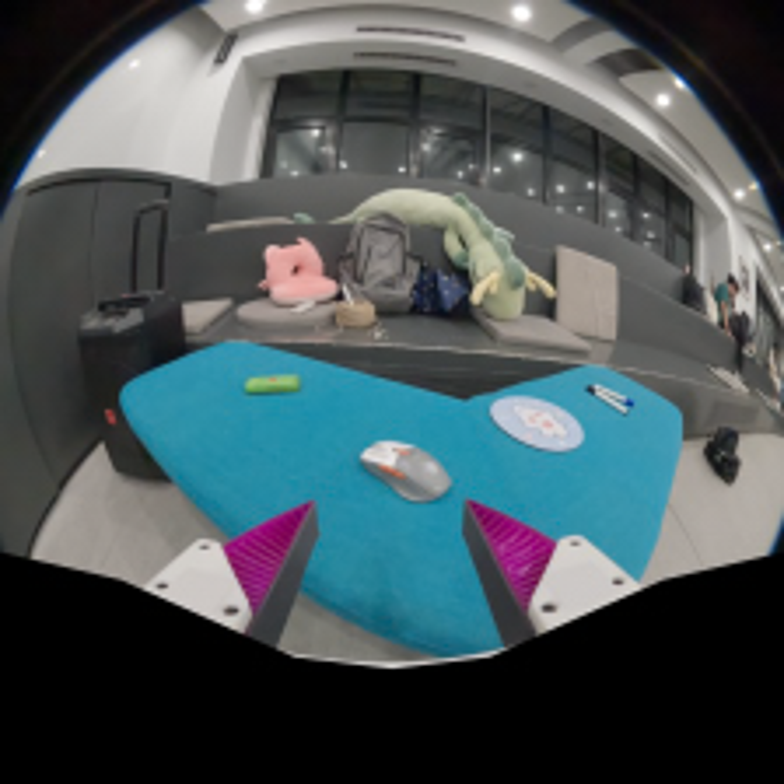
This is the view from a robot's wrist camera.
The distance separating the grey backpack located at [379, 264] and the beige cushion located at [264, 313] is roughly 51 cm.
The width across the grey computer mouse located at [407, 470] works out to 6 cm.
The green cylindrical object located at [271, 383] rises 2 cm from the table.
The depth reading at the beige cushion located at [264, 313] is 105 cm.
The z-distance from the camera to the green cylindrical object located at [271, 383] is 58 cm.
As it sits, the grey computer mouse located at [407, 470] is 4 cm tall.
